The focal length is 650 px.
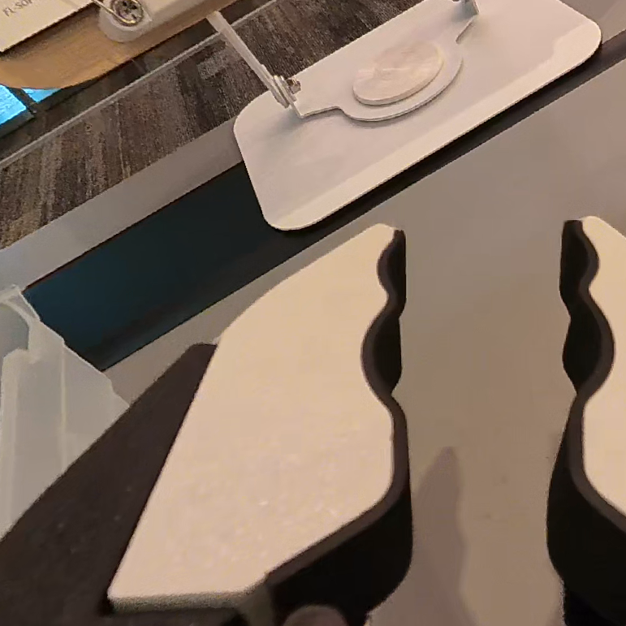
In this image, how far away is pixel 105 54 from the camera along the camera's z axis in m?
0.30

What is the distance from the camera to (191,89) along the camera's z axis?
245.1 cm

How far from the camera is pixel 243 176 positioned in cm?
44.3

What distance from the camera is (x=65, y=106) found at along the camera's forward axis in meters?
2.91

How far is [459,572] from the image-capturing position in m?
0.22

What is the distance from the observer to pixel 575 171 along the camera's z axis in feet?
0.97

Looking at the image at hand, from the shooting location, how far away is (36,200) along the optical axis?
2463 millimetres

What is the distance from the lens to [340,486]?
0.249 ft

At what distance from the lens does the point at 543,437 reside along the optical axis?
22.8cm
